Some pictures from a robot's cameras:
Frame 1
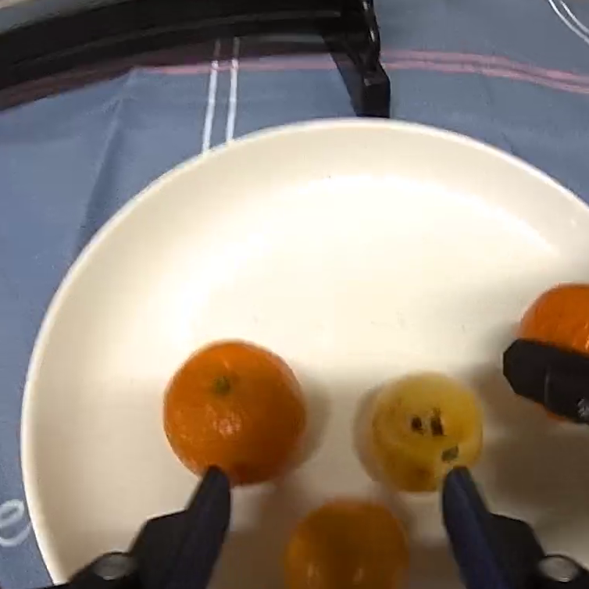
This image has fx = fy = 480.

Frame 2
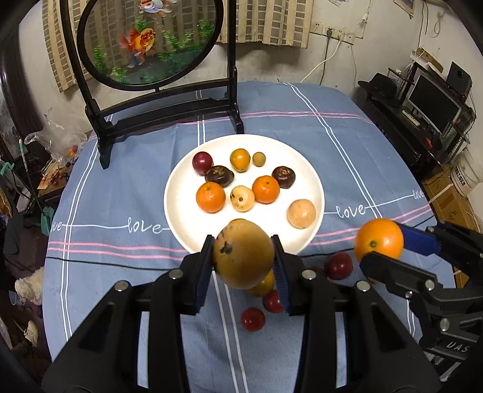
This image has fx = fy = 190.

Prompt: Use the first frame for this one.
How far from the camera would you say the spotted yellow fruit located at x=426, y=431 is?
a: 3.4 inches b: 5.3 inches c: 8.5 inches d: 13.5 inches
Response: b

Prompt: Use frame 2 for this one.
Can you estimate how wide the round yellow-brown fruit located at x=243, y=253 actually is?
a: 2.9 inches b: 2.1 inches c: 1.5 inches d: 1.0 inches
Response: c

